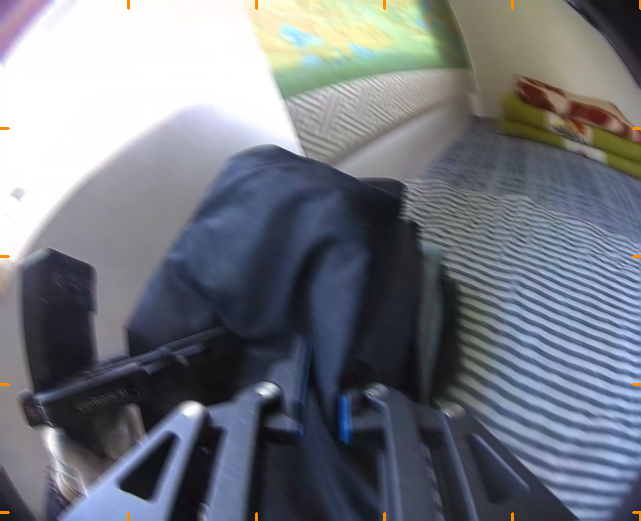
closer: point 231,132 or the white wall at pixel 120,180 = white wall at pixel 120,180
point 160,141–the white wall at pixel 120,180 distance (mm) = 76
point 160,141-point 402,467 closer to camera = point 402,467
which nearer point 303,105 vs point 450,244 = point 303,105
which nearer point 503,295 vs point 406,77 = point 503,295
